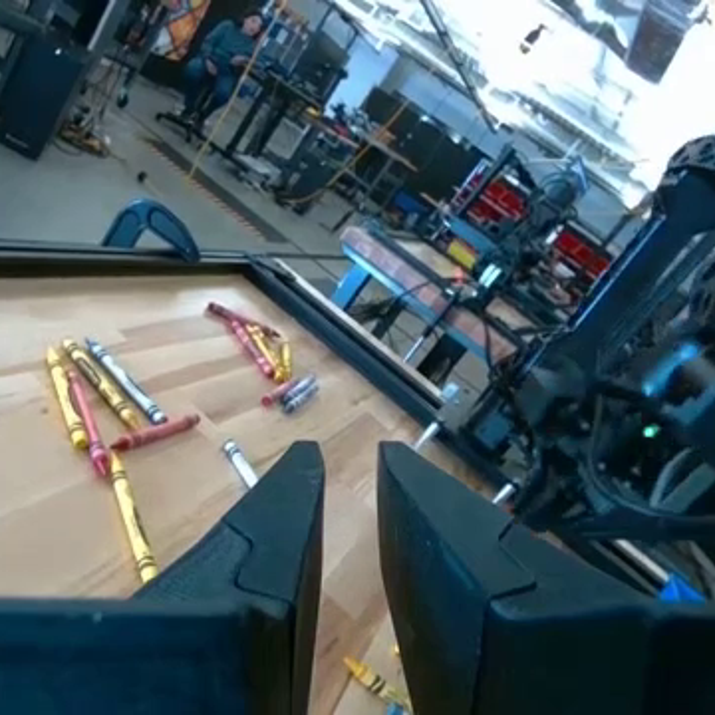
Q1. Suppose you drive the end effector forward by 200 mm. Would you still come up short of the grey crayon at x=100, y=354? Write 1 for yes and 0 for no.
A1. 1

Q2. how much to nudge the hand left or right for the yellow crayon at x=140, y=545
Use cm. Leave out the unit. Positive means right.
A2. -9.2

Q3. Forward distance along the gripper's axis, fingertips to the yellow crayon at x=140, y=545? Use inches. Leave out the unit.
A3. 7.2

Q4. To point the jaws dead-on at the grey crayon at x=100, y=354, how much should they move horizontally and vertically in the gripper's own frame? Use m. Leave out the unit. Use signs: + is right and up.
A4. [-0.151, -0.095]

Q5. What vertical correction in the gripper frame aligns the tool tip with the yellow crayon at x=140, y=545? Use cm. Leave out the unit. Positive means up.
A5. -14.7

